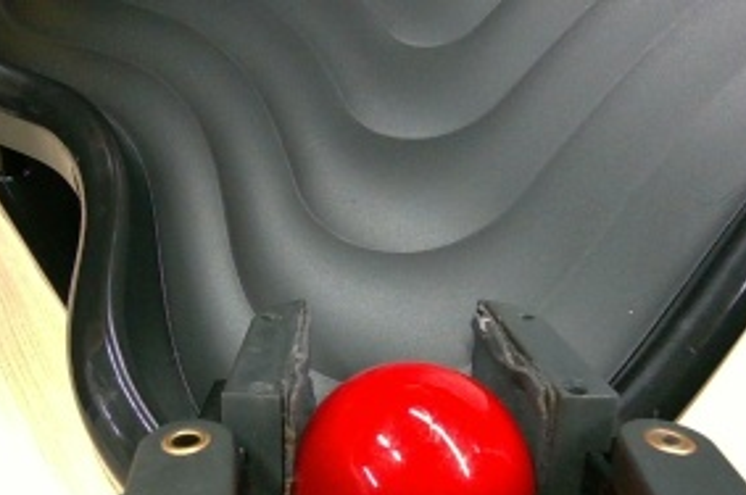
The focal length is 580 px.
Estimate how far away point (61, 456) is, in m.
0.211
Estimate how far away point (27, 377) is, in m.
0.227
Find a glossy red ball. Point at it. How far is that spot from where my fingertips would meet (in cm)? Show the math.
Where the fingertips would meet: pixel (387, 349), depth ≈ 11.2 cm
Glossy red ball: pixel (412, 483), depth ≈ 6.9 cm
Forward = object depth - fingertip depth = 6.9 - 11.2 = -4.3 cm
Right of the fingertips ≈ 0.0 cm
Down from the fingertips ≈ 1.4 cm
Total distance = √(forward² + right² + down²) = √((-4.3)² + 0.0² + 1.4²) = 4.5 cm
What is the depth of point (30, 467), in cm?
20.7
